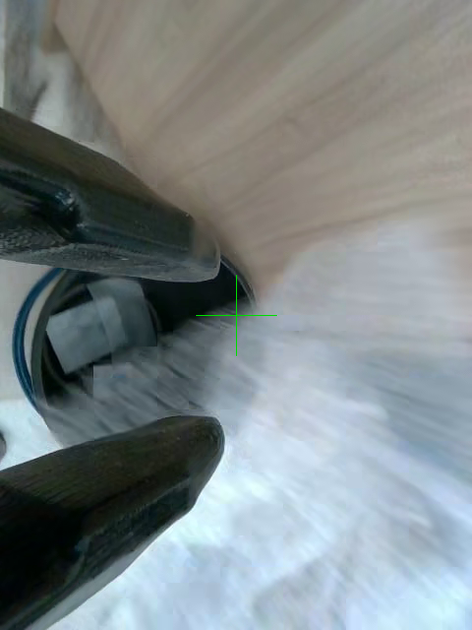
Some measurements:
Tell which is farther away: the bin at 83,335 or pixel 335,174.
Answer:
the bin at 83,335
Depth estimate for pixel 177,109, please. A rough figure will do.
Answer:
49 cm
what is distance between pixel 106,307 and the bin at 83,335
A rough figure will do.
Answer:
6 cm
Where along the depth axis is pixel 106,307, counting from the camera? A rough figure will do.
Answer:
68 cm
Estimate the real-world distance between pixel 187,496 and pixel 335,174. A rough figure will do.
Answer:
36 cm
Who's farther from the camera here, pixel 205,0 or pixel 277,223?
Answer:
pixel 277,223
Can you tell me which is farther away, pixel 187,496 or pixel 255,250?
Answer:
pixel 255,250
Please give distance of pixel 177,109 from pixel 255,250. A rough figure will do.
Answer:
20 cm
